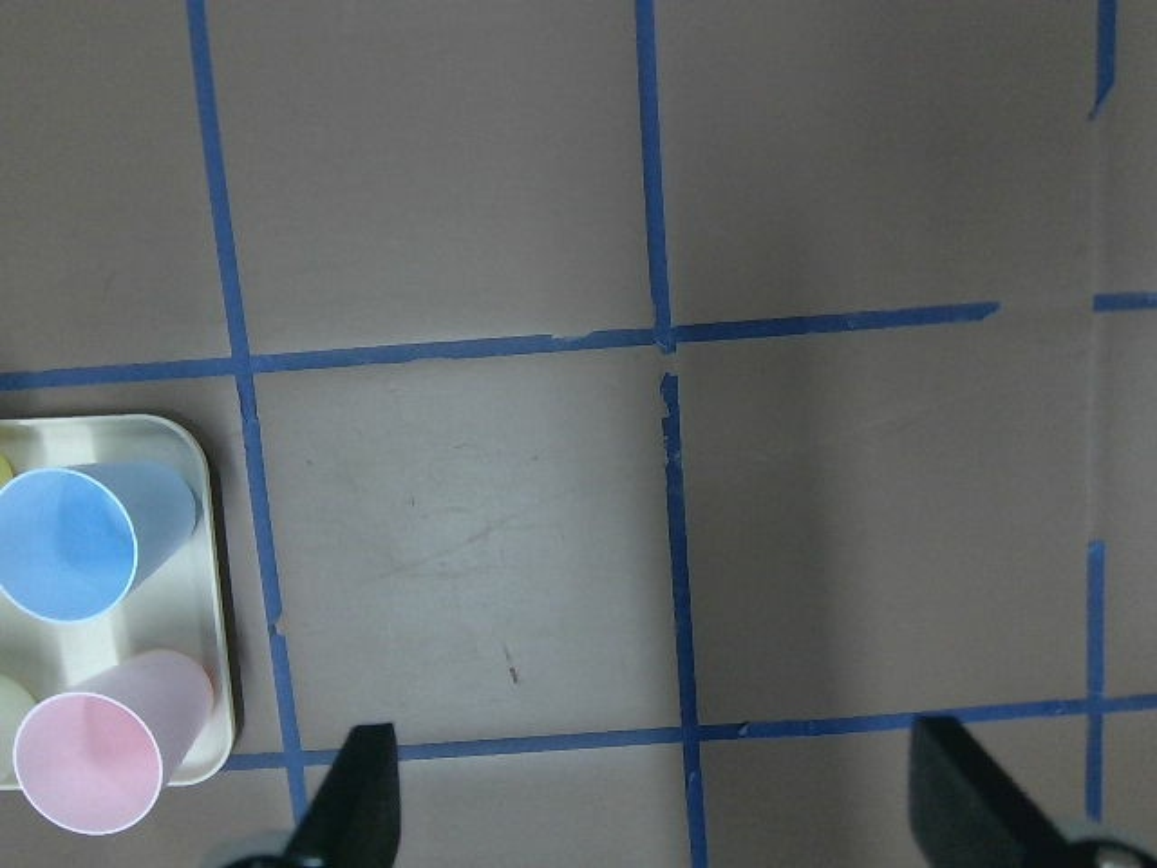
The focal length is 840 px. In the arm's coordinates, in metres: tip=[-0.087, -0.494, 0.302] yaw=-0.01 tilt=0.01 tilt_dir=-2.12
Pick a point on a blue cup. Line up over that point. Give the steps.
Blue cup: at (67, 545)
Going straight down, the gripper lands at: (613, 468)
Gap right in the image ≈ -0.293 m
Gap up in the image ≈ -0.029 m
Image right, in the arm's axes = (cos(yaw), sin(yaw)) = (cos(-0.01), sin(-0.01)) = (1.000, -0.010)
Image up, in the arm's axes = (-sin(yaw), cos(yaw)) = (0.010, 1.000)
Move = gap right × image right + gap up × image up = -0.293 × (1.000, -0.010) + (-0.029) × (0.010, 1.000) = (-0.293, -0.026) m
New position = tip + move = (-0.087, -0.494) + (-0.293, -0.026) = (-0.380, -0.520) m
Length of the move = √((-0.293)² + (-0.026)²) = 0.294 m
Already lined up (within 0.02 m)? 0.294 ≥ 0.02, so no
